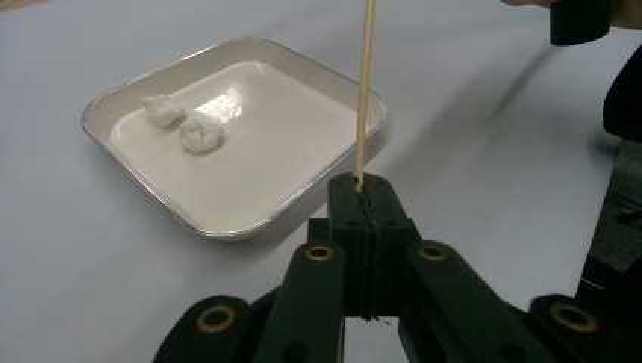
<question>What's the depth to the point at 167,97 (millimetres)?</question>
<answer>219 millimetres</answer>
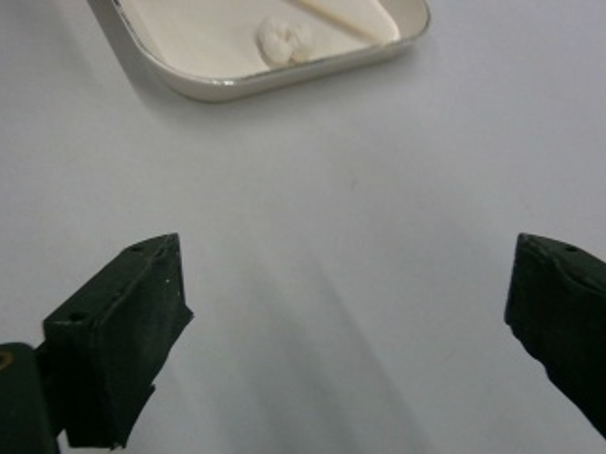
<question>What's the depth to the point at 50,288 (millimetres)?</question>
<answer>126 millimetres</answer>
